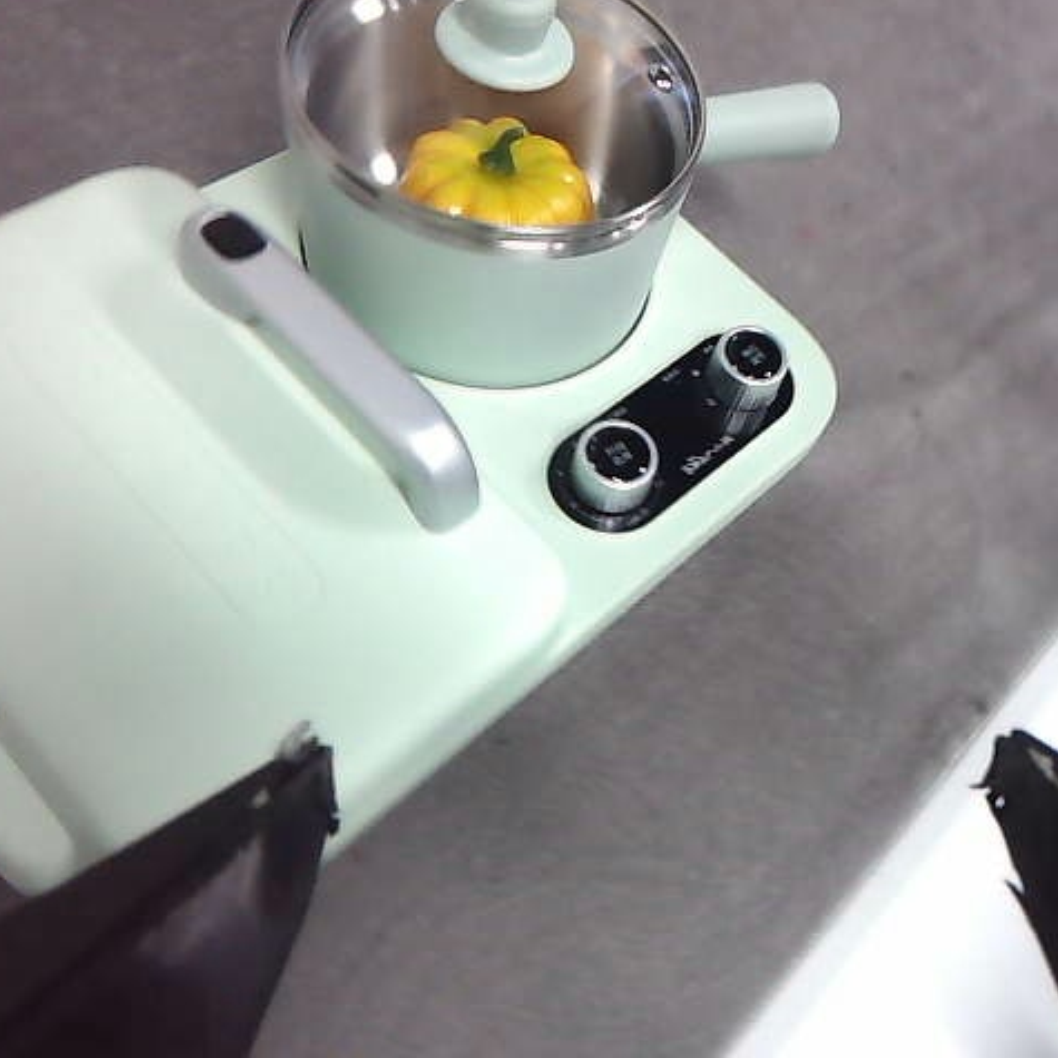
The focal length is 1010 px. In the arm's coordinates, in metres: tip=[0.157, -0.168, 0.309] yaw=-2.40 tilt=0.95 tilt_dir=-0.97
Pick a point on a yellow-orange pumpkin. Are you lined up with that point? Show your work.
Yellow-orange pumpkin: at (495, 174)
Where the gripper would land if lowered straight down: (518, 1050)
Gap right in the image: about -0.039 m
Gap up in the image: about 0.279 m
Image right, in the arm's axes = (cos(yaw), sin(yaw)) = (cos(-2.40), sin(-2.40)) = (-0.737, -0.675)
Image up, in the arm's axes = (-sin(yaw), cos(yaw)) = (0.675, -0.737)
Move = gap right * image right + gap up * image up = -0.039 * (-0.737, -0.675) + 0.279 * (0.675, -0.737) = (0.217, -0.179) m
Goal = tip + move = (0.157, -0.168) + (0.217, -0.179) = (0.374, -0.347) m
Length of the move = sqrt(0.217^2 + (-0.179)^2) = 0.281 m
Lined up (within 0.02 m)? 0.281 >= 0.02, so no
